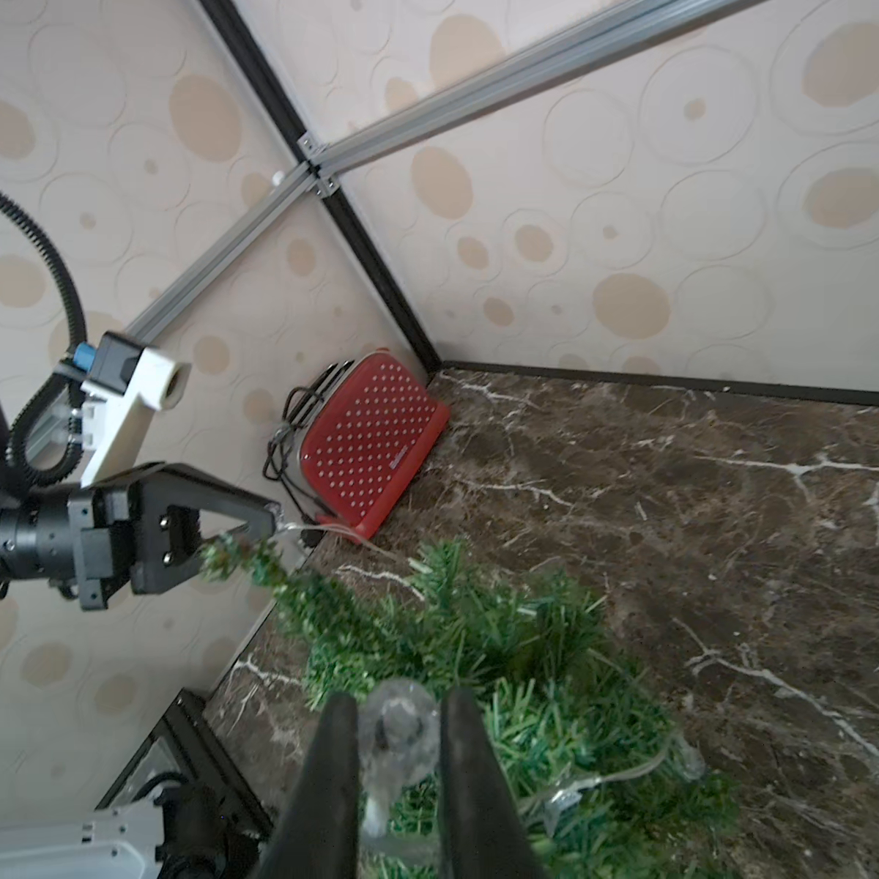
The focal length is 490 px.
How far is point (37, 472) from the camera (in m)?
0.299
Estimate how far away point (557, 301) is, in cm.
75.3
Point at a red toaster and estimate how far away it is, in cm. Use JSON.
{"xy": [368, 449], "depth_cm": 77.4}
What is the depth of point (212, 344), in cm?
76.2
